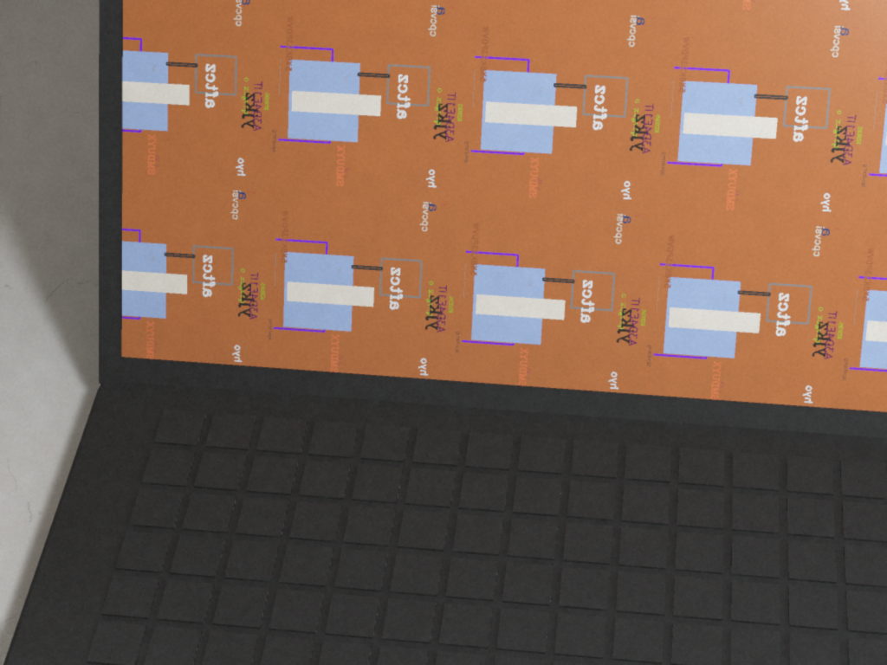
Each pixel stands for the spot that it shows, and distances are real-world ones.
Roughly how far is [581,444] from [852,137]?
14.4 centimetres

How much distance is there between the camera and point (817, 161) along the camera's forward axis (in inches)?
24.55

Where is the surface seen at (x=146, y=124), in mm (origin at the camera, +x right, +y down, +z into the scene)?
(-108, -76, 648)

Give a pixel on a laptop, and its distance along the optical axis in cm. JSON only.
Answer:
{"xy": [482, 338], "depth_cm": 65.2}

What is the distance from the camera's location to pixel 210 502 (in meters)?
0.629

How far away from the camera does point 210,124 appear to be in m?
0.646

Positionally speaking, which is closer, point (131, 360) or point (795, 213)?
point (795, 213)

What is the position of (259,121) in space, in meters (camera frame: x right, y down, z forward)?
(-0.066, -0.076, 0.643)

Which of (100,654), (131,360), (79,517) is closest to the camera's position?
(100,654)

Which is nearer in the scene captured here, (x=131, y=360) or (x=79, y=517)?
(x=79, y=517)

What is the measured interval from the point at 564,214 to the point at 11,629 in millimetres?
241

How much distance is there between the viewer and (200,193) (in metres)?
0.652

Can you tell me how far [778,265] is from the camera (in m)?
0.633

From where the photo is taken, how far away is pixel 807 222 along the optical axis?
2.063 ft

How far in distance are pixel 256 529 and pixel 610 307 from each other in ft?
0.489

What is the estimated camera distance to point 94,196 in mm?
764

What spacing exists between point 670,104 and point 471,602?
0.611 feet

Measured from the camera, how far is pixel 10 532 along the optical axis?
25.14 inches
